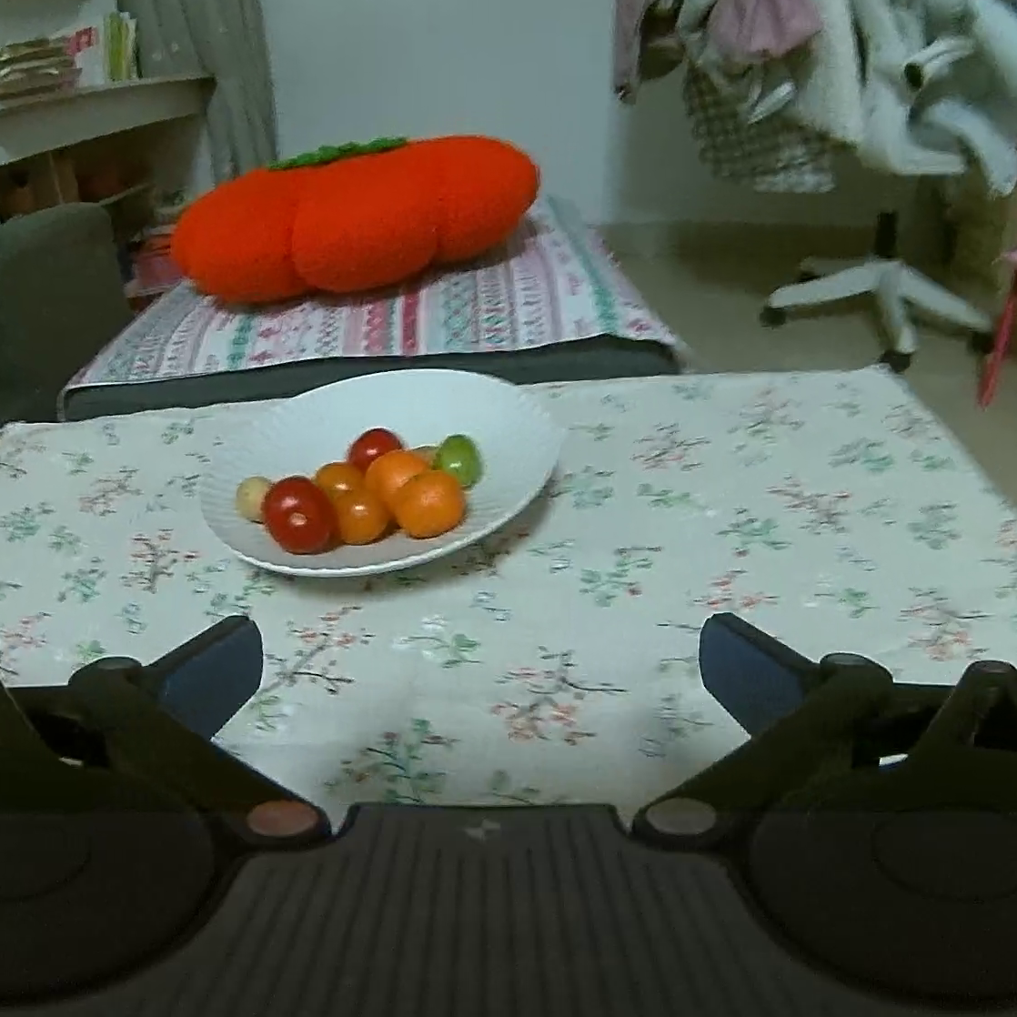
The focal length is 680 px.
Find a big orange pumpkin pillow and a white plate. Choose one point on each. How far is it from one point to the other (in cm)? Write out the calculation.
Big orange pumpkin pillow: at (337, 220), depth ≈ 50.8 cm
White plate: at (301, 433), depth ≈ 44.2 cm
Offset in the image plane ≈ 17.3 cm
Depth offset = 50.8 - 44.2 = 6.6 cm
Distance = sqrt(offset in the image plane^2 + depth offset^2) = sqrt(17.3^2 + 6.6^2) = 18.5 cm
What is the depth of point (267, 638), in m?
0.32
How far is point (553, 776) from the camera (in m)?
0.24
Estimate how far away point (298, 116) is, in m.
1.80
